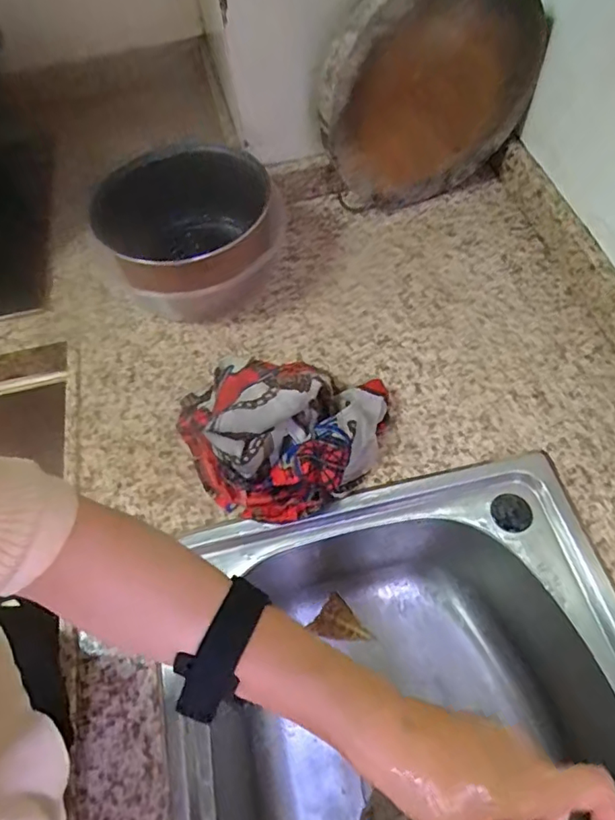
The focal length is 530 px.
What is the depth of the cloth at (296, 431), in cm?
50.5
